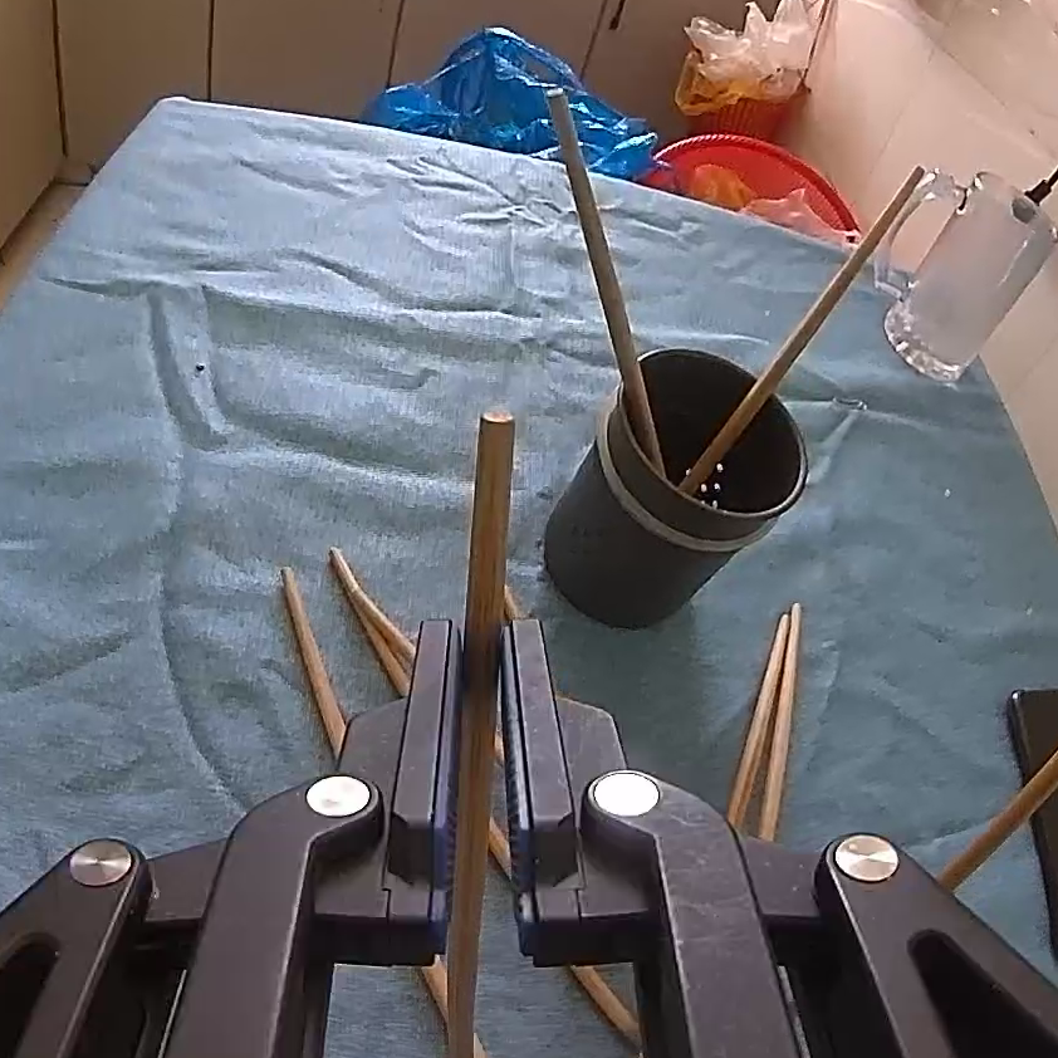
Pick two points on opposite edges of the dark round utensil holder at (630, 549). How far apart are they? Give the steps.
Real size ≈ 6.9 cm
Edges: (595, 435), (738, 550)
Apparent size = √((738 - 595)² + (550 - 435)²) = 184 px
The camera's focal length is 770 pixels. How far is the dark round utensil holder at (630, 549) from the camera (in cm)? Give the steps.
Depth = focal length × real size / apparent size = 770 × 6.9 / 184 = 28.9 cm
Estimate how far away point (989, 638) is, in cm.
37.6
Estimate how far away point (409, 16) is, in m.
1.286
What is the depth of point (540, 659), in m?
0.110
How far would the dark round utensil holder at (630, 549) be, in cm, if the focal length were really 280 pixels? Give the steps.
Depth = focal length × real size / apparent size = 280 × 6.9 / 184 = 10.5 cm
